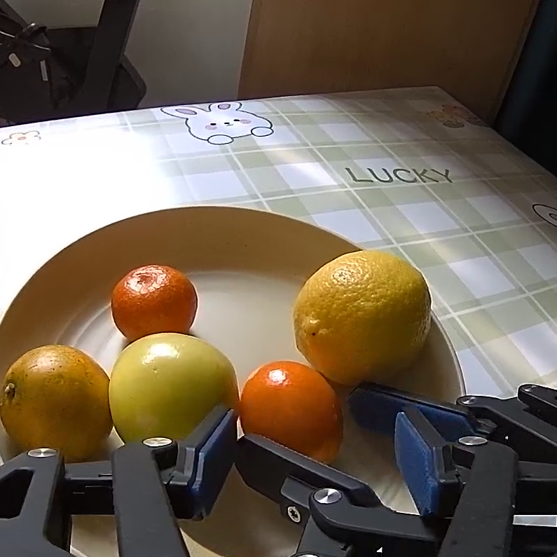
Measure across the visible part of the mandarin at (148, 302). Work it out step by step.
Real size ≈ 3.7 cm
Edge pixels: (111, 308), (197, 295)
Apparent size = √((197 - 111)² + (308 - 295)²) = 87 px
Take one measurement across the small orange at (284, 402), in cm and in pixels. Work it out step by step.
Real size ≈ 3.8 cm
Edge pixels: (243, 386), (343, 425)
Apparent size = √((343 - 243)² + (425 - 386)²) = 107 px
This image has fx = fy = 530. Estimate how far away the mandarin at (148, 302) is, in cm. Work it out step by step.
Distance = focal length × real size / apparent size = 530 × 3.7 / 87 = 22.5 cm
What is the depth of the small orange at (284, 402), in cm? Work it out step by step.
Distance = focal length × real size / apparent size = 530 × 3.8 / 107 = 18.8 cm
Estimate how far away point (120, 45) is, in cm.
83.0
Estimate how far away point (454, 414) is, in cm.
17.3
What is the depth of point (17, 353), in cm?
18.7
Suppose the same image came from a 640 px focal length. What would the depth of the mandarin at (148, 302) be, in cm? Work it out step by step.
Distance = focal length × real size / apparent size = 640 × 3.7 / 87 = 27.2 cm
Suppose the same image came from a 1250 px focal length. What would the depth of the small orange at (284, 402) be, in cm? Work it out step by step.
Distance = focal length × real size / apparent size = 1250 × 3.8 / 107 = 44.4 cm
